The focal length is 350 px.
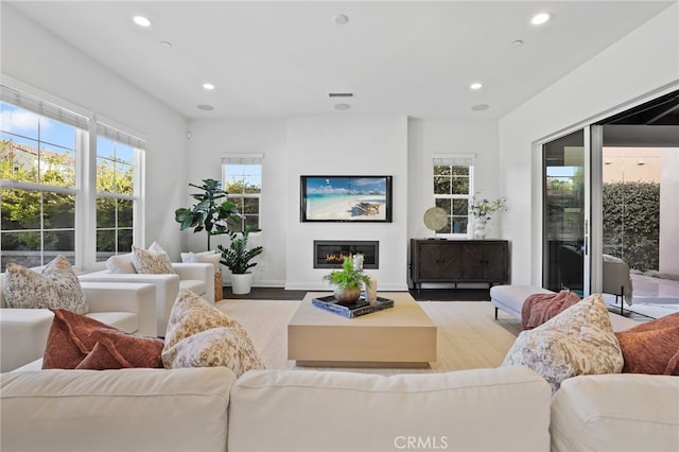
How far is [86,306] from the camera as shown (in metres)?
2.61

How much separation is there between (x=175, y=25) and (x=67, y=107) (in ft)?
4.44

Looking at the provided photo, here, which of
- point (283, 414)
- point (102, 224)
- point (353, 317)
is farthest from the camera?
point (102, 224)

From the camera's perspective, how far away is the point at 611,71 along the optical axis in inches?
130

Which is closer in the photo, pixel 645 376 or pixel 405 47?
pixel 645 376

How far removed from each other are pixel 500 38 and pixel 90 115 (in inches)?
162

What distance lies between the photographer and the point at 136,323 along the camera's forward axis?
264cm

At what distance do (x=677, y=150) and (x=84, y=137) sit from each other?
19.2 feet

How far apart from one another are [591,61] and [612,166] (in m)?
1.10

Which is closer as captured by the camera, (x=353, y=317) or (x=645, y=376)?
(x=645, y=376)

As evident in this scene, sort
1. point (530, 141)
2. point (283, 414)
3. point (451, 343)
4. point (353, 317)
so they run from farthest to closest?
point (530, 141), point (451, 343), point (353, 317), point (283, 414)

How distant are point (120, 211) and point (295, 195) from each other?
7.96 feet

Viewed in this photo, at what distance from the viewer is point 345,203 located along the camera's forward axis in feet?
18.7

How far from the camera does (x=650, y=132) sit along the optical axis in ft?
11.3

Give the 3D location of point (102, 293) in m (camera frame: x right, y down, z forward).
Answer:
(-1.84, 0.52, 2.71)

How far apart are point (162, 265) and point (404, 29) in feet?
11.0

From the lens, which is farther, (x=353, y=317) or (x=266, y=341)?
(x=266, y=341)

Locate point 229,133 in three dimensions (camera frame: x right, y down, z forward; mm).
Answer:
(-1873, -1583, 5977)

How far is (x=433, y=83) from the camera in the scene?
429 centimetres

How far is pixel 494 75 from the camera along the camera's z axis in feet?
13.3

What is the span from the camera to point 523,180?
509 centimetres

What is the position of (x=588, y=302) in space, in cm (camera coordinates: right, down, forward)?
(89, 27, 125)

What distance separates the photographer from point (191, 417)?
0.78 meters
